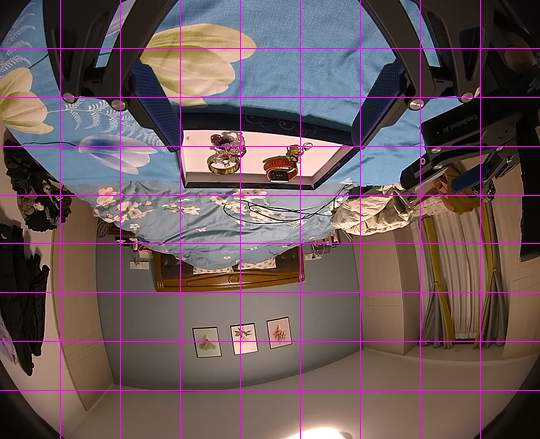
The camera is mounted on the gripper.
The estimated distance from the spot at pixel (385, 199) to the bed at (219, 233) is 3.2 ft.
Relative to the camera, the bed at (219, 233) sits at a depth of 4.2 ft.
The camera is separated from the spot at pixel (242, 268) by 7.4 ft.
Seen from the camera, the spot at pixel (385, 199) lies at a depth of 2.7 ft.
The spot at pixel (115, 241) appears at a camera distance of 6.7 ft.
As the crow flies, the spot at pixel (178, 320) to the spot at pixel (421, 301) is 10.4 ft.
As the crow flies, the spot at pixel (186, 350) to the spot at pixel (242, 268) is 4.1 ft.
